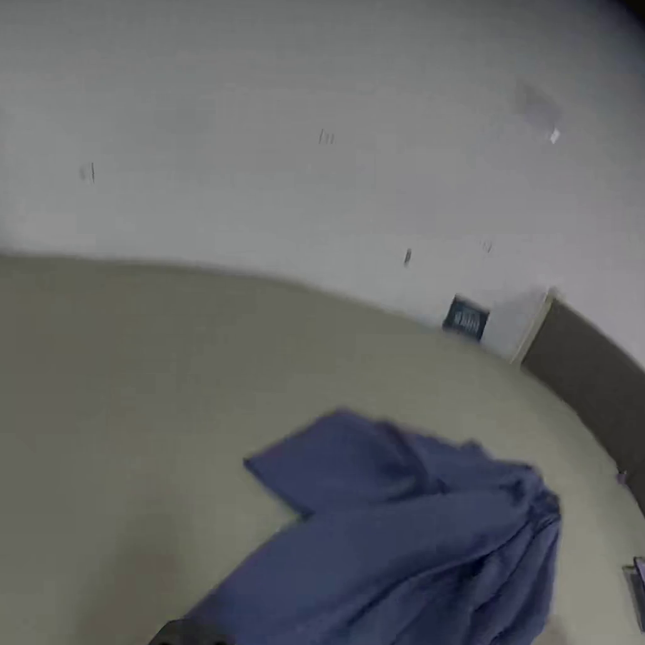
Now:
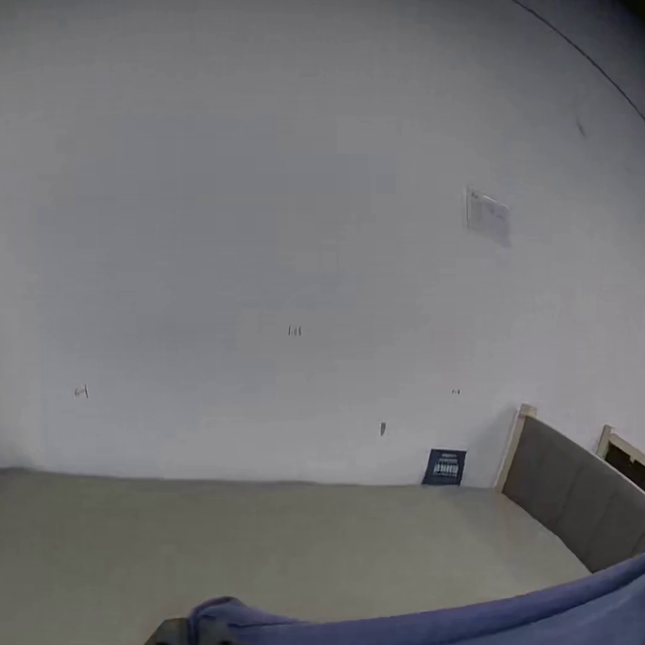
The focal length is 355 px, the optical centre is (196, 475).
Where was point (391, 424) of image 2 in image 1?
[416, 255]
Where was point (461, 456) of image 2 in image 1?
[483, 316]
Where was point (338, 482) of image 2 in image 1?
[354, 302]
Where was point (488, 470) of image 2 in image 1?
[510, 341]
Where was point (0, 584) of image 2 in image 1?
out of view
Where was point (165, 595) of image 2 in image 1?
[154, 328]
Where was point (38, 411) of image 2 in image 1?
[36, 192]
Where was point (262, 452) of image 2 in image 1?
[276, 250]
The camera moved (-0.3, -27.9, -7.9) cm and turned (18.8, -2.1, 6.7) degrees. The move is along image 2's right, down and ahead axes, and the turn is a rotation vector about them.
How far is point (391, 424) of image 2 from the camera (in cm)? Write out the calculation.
Same point in image 1: (416, 255)
Lens distortion: too large to triangulate
Estimated depth: about 103.7 cm
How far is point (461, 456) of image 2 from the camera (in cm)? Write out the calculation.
Same point in image 1: (483, 316)
Lens distortion: too large to triangulate
Estimated depth: about 106.8 cm
